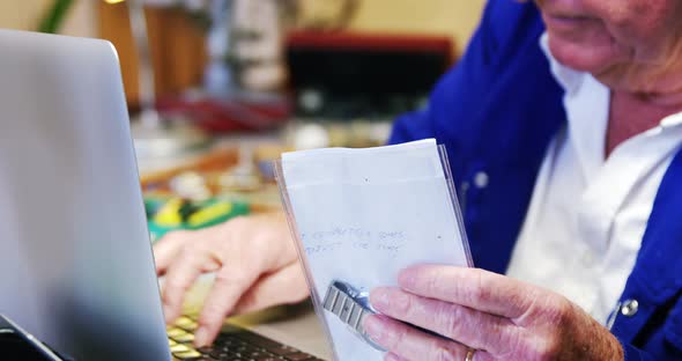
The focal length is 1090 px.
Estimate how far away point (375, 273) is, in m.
0.58
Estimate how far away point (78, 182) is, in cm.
56.6
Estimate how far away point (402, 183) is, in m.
0.55
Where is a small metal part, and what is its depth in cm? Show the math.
Position in the image: (350, 308)
Opposite edges: (332, 282), (383, 351)
Span in pixels = √((383 - 332)² + (351 - 282)²) = 86 px
Physical span ≈ 4.6 cm
Distance = focal length · physical span / span in pixels = 1090 · 4.6 / 86 = 58.3 cm
